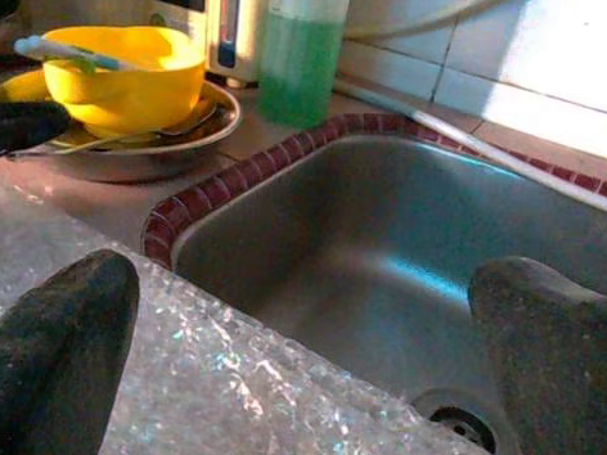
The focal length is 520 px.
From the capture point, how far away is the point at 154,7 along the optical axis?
44.9 cm

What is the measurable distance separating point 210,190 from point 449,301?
0.279m

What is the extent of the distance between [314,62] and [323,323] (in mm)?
221

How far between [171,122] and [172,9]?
16.4 cm

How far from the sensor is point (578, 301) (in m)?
0.076

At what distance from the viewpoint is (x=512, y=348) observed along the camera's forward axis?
87 mm

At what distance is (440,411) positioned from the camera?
41.9 cm

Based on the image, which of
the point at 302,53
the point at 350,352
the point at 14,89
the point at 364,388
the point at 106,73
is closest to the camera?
the point at 364,388

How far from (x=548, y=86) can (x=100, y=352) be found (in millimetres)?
505

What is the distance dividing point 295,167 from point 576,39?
0.894ft

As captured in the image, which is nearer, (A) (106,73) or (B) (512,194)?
(A) (106,73)

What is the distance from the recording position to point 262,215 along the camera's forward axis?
0.380m

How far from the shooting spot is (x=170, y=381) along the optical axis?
0.171 m

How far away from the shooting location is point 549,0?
46.6 cm

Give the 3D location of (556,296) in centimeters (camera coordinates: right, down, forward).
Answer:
(3.7, 1.0, 8.0)

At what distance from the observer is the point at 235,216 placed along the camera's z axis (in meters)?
0.347

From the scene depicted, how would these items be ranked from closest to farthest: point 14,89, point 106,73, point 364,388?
point 364,388
point 106,73
point 14,89

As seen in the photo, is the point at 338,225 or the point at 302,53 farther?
the point at 338,225

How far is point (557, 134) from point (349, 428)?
16.87 inches

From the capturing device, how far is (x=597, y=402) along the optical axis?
0.221 feet

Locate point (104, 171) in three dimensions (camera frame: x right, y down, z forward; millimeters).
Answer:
(-113, -32, 291)

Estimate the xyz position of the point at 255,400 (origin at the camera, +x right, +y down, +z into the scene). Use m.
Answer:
(-0.016, 0.057, 0.169)
